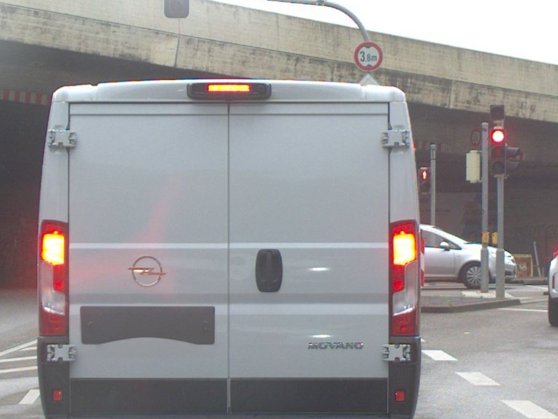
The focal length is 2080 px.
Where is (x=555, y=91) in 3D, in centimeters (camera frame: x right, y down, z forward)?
(818, -346, 6180)

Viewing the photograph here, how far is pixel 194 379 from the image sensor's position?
35.2 feet

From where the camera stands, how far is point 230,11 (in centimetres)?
5064

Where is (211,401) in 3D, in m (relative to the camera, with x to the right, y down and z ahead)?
(-0.35, 0.99, 10.74)

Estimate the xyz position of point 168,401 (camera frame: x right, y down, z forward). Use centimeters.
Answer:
(-57, 99, 1077)

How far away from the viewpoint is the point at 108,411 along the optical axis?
10.8m

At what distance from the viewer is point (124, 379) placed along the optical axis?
35.6 ft

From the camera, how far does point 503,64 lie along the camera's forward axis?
59.8 meters

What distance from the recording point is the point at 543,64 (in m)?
61.5

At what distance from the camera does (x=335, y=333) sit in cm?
1081

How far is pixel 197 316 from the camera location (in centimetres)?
1076

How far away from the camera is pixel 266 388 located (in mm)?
10721

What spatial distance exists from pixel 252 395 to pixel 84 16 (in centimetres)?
3672
